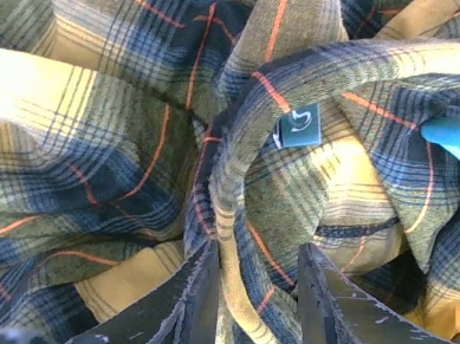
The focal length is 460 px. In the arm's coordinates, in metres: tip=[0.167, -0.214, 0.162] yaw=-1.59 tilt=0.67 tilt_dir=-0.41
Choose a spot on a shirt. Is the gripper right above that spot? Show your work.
Shirt: pixel (50, 147)
Spot straight below the gripper: (251, 243)
Offset right in the picture ≈ -0.071 m
Offset up in the picture ≈ 0.028 m
Picture right, in the arm's axes = (cos(yaw), sin(yaw)) = (cos(-1.59), sin(-1.59)) = (-0.019, -1.000)
Picture up, in the arm's axes = (-sin(yaw), cos(yaw)) = (1.000, -0.019)
Move = offset right × picture right + offset up × picture up = -0.071 × (-0.019, -1.000) + 0.028 × (1.000, -0.019) = (0.029, 0.070) m
Goal = tip + move = (0.167, -0.214) + (0.029, 0.070) = (0.196, -0.144) m
Distance to move = √(0.029² + 0.070²) = 0.076 m
Lined up (within 0.02 m)? 0.076 ≥ 0.02, so no
